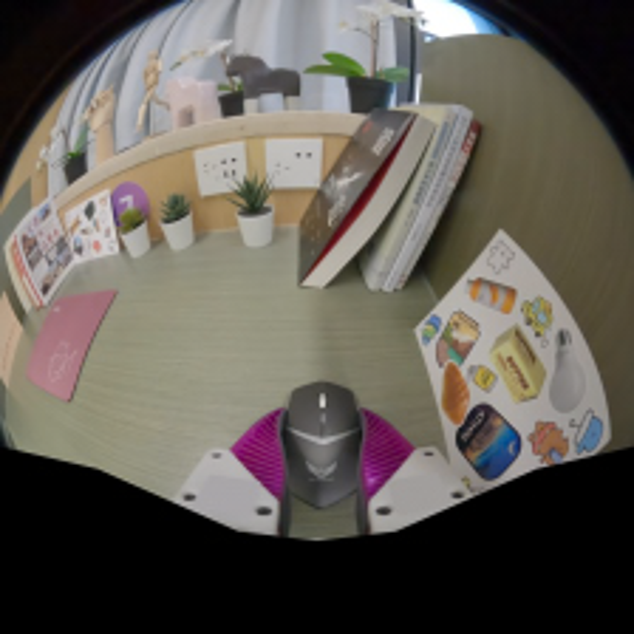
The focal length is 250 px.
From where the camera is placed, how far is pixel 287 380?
8.82 inches

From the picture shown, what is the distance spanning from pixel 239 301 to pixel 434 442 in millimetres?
264

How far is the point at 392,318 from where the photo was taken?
28.0 centimetres

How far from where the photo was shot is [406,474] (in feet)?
0.257

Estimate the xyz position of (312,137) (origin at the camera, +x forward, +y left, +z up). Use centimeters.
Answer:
(31.0, 0.7, 27.7)

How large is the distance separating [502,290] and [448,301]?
2.60 inches

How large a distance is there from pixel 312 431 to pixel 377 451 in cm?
3.5

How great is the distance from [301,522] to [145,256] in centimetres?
47.7

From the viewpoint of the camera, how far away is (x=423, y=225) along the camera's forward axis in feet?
0.789

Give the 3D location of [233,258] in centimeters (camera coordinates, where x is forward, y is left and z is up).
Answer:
(35.6, 12.8, 8.7)

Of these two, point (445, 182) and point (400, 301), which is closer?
point (445, 182)

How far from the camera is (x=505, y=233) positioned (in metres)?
0.163

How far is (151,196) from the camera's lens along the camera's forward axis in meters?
0.346

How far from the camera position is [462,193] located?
220 millimetres

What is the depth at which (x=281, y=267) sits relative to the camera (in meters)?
0.342

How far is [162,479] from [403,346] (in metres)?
0.274

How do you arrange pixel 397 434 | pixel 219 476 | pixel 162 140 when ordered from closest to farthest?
1. pixel 219 476
2. pixel 397 434
3. pixel 162 140

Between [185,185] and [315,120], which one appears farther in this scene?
[185,185]

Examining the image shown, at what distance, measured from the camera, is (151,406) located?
0.192 metres

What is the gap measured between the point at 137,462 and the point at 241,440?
156 millimetres

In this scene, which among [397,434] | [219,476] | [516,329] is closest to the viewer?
[219,476]

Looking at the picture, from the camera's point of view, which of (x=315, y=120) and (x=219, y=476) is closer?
(x=219, y=476)

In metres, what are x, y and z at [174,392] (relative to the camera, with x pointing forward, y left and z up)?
(0.206, 0.141, -0.075)
